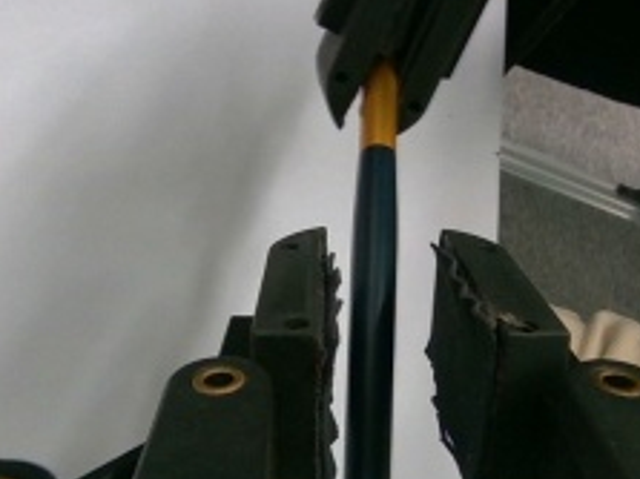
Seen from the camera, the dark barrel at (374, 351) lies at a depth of 0.093 meters.
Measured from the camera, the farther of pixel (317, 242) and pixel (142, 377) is pixel (142, 377).
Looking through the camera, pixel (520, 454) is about 0.078 meters away.
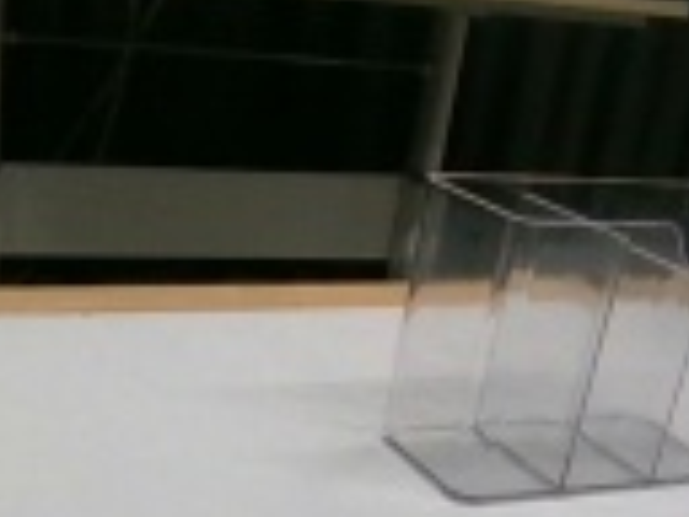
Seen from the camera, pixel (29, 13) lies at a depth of 2.021 meters.
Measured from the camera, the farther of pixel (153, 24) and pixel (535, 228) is pixel (153, 24).
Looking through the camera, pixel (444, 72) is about 1.965 meters away.
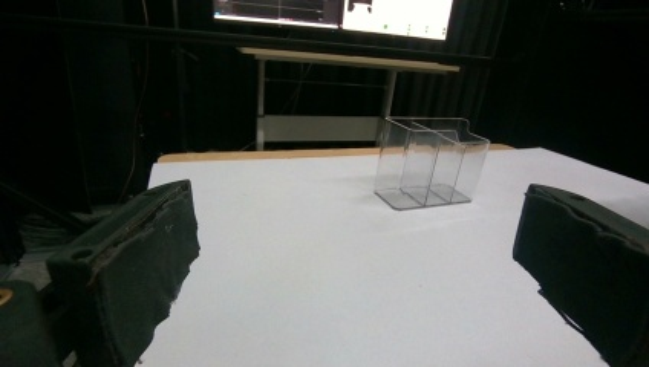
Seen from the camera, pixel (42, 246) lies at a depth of 1.236 meters.
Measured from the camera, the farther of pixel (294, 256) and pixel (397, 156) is pixel (397, 156).
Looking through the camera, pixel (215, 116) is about 2.083 meters away.
